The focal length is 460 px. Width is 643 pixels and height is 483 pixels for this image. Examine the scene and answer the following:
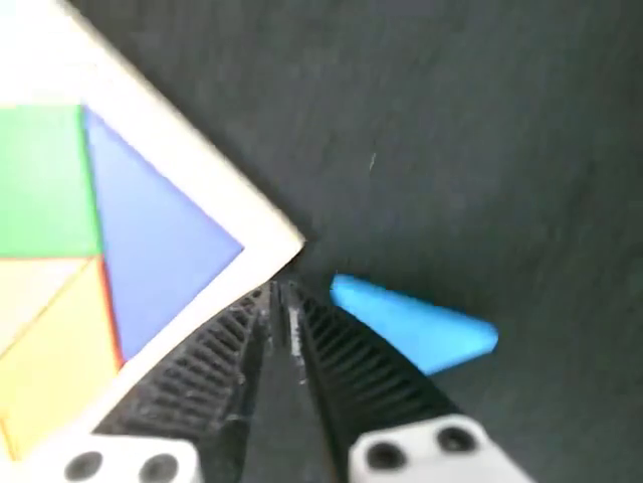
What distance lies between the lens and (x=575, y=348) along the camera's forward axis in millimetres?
137

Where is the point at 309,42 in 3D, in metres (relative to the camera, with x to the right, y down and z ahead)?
(-0.001, -0.045, 0.107)

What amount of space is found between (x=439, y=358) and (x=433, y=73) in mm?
75

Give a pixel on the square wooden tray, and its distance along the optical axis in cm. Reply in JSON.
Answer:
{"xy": [192, 166], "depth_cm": 11.5}

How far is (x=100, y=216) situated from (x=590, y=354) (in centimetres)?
14.5

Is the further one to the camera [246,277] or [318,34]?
[246,277]

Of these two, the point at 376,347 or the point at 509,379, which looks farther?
the point at 509,379

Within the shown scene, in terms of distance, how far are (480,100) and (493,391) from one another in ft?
0.29

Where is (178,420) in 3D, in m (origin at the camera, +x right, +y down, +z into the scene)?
(-0.025, 0.034, 0.084)

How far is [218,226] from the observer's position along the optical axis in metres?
0.12

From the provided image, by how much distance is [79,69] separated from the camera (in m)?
0.11

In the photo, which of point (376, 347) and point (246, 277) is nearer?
point (376, 347)

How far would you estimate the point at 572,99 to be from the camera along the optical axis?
4.41 inches

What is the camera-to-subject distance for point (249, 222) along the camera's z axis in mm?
121

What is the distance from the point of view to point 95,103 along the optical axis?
11.0cm

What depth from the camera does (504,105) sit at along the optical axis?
112 mm

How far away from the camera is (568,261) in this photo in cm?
12.7

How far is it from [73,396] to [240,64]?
110mm
